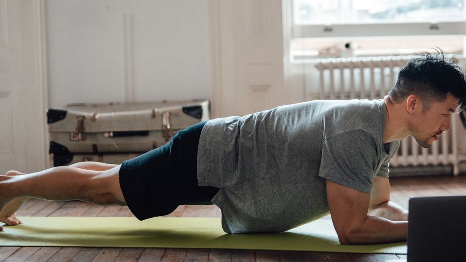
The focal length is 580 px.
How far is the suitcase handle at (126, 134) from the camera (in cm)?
308.0
